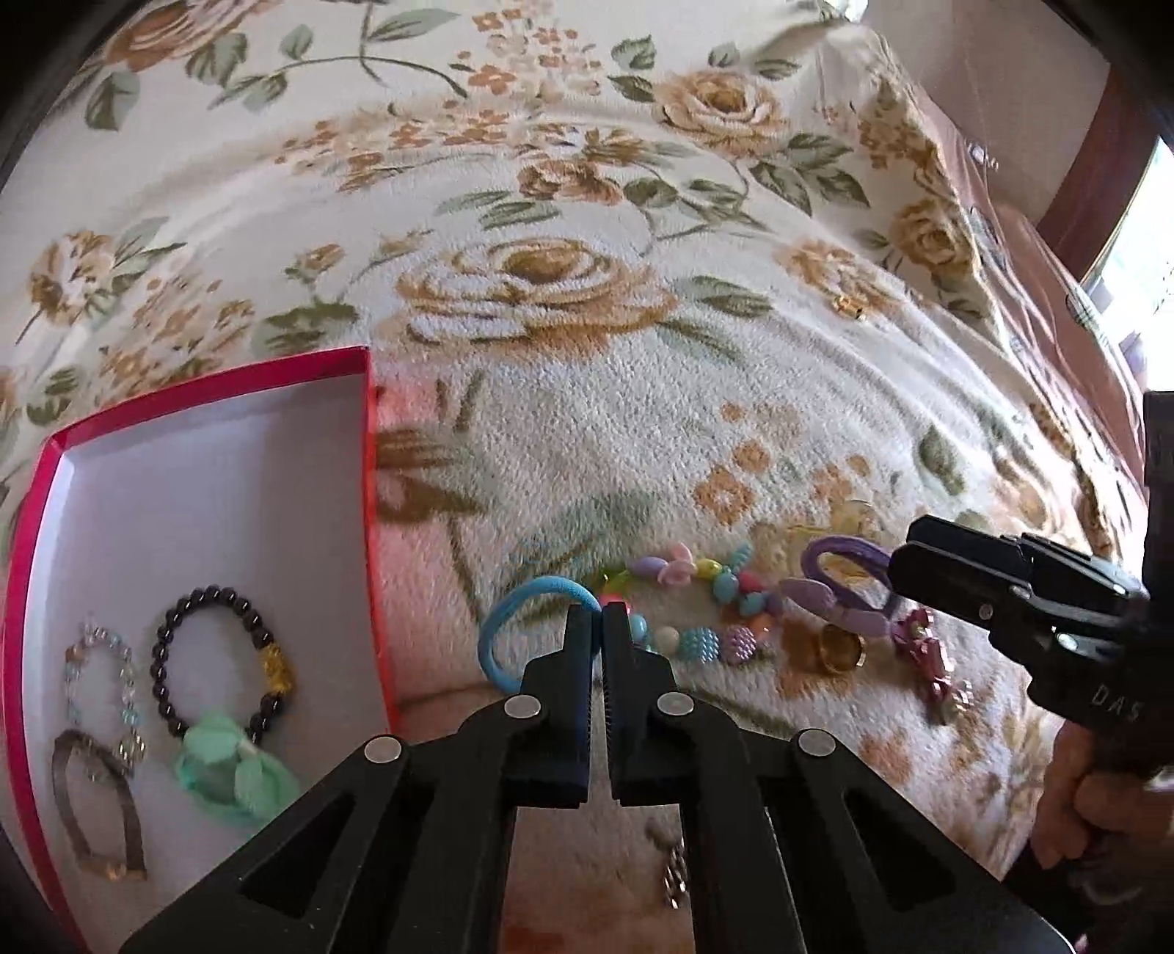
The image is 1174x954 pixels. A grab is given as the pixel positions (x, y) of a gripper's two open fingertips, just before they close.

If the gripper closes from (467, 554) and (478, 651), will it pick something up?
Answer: No

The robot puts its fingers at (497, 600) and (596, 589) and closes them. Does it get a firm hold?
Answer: No

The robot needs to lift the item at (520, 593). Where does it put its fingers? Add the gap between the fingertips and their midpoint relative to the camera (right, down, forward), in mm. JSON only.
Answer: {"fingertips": [[538, 545], [553, 647]], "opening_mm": 35, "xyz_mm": [-16, 29, 144]}

